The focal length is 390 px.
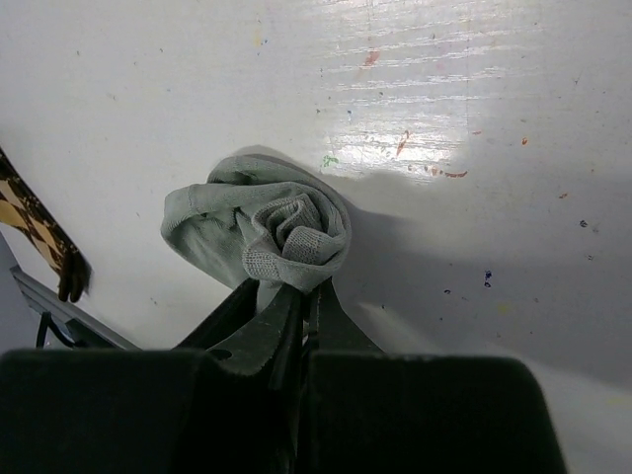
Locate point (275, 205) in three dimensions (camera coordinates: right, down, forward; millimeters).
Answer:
(-18, -11, 146)

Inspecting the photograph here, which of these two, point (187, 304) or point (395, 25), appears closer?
point (395, 25)

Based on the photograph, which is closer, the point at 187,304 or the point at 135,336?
the point at 187,304

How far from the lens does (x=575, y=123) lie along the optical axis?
0.309 ft

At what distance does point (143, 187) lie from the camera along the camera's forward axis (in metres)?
0.236

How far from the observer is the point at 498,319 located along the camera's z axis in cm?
13.1

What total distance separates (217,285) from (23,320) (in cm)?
58.4

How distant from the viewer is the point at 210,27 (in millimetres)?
150

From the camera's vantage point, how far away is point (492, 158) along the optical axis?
0.109 meters

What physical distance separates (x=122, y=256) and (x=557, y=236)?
29.9cm

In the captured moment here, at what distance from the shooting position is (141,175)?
0.232 metres

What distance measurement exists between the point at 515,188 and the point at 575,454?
0.101 m

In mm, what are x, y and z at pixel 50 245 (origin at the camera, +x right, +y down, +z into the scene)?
(-269, 10, 379)

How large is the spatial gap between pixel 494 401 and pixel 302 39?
0.127 m

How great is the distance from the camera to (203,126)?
0.178m

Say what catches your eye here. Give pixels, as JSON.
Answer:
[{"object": "small grey sock", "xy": [252, 229]}]

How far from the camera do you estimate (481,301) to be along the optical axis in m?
0.132

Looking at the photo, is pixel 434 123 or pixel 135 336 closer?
pixel 434 123
